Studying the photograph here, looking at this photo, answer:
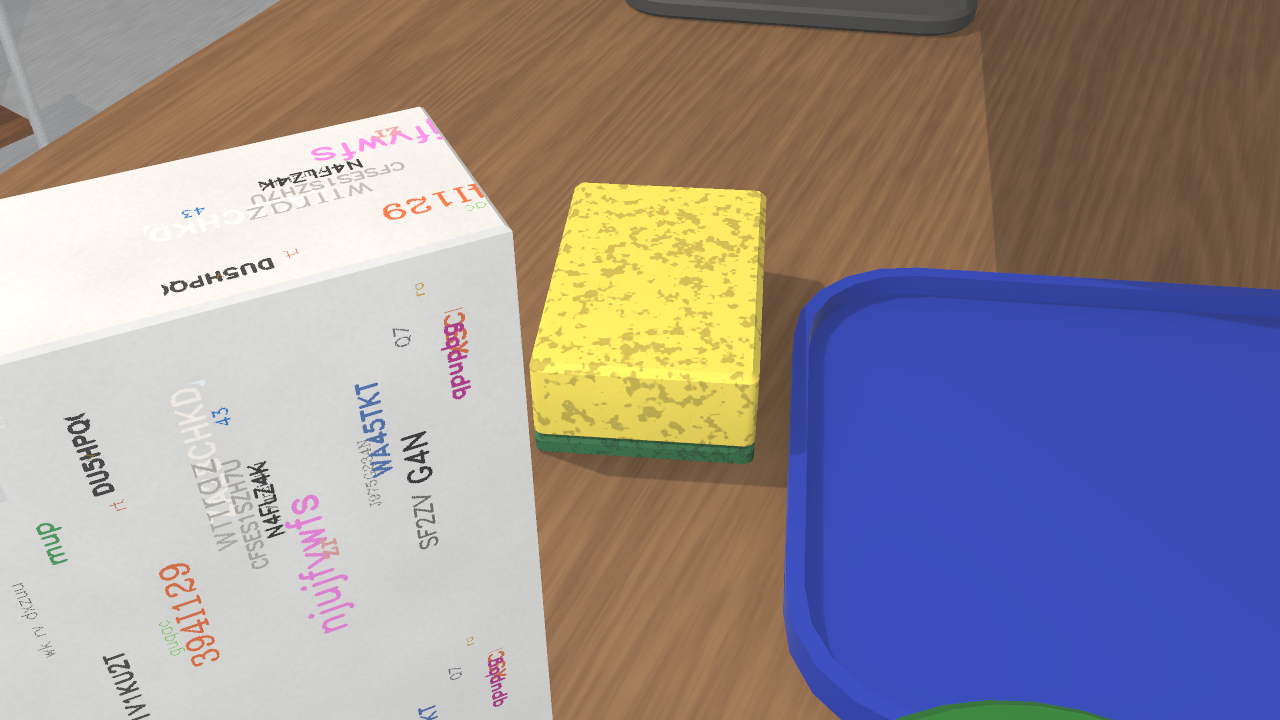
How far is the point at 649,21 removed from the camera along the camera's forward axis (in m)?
0.60

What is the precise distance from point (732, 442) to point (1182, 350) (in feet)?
0.51

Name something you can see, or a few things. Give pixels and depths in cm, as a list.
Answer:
- sponge (653, 325): 36.4 cm

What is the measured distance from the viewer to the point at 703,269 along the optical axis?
0.39m

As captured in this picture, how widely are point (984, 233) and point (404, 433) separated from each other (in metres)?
0.32

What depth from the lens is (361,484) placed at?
7.38 inches

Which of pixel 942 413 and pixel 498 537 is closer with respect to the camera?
pixel 498 537

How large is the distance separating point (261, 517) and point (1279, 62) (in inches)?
20.98

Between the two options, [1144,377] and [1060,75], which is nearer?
[1144,377]

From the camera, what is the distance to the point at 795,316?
16.60 inches

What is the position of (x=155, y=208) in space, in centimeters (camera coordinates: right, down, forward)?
(-6.7, -2.1, 17.6)

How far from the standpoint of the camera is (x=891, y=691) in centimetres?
30.3

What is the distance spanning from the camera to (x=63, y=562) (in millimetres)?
172

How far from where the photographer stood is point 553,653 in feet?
1.04

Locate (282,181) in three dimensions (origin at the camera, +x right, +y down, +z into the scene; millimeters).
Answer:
(-51, -26, 181)

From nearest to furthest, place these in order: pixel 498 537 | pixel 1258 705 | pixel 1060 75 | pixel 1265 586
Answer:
pixel 498 537
pixel 1258 705
pixel 1265 586
pixel 1060 75

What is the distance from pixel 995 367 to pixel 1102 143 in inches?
6.38

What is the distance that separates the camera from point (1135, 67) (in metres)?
0.56
